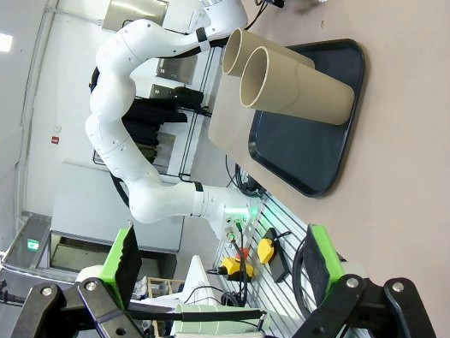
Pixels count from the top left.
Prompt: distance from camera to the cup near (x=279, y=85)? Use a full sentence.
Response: The cup near (x=279, y=85) appears at a camera distance of 382 millimetres.

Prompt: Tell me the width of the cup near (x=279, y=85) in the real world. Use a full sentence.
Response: A gripper closing on the cup near (x=279, y=85) needs an opening of about 71 millimetres.

